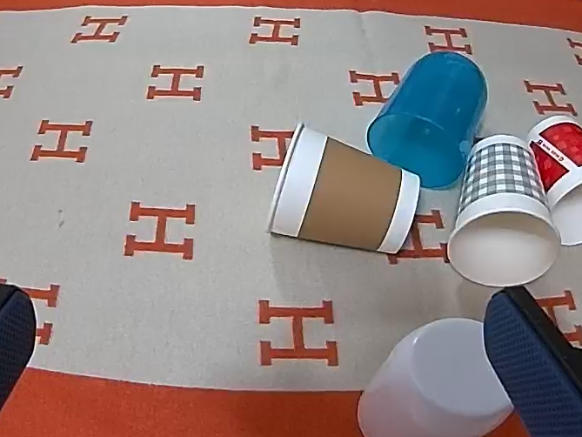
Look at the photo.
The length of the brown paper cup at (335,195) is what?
8.3 cm.
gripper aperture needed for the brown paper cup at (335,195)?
5.7 cm.
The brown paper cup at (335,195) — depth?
30.4 cm.
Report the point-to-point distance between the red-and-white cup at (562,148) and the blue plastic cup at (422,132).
10.4 cm.
